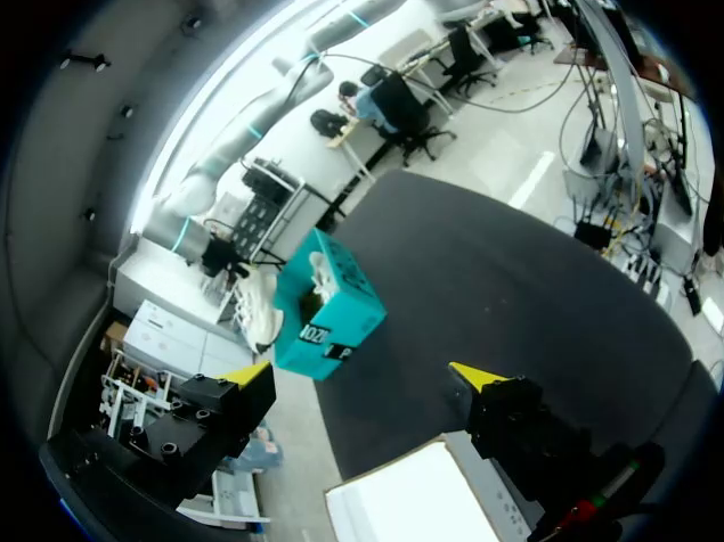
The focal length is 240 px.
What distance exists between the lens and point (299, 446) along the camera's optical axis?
1.608 meters

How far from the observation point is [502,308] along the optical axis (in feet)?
1.243

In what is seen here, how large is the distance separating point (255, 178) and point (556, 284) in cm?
279.2

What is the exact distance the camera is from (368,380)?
0.525 meters

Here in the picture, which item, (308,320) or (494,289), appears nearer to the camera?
(494,289)

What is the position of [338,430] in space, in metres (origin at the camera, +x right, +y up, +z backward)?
(-0.060, -0.400, -0.504)

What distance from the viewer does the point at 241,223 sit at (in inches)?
104.03

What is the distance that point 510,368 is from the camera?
1.031 ft

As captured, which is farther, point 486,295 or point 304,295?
point 304,295

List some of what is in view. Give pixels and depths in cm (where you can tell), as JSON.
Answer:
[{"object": "white box", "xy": [408, 503]}, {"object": "raised sneaker", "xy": [261, 313], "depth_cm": 51.2}, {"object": "teal shoebox", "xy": [328, 313], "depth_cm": 52.4}]

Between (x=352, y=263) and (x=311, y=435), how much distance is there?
5.342 feet

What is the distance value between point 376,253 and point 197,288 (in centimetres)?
363.6

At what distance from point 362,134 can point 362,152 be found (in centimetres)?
25.4

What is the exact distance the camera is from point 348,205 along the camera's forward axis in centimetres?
316.0

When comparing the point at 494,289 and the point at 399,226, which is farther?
the point at 399,226

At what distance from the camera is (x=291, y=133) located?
2.646m

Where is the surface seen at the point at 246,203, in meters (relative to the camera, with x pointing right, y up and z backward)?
(-1.402, 0.834, -2.621)

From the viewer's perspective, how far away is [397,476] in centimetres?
25.6
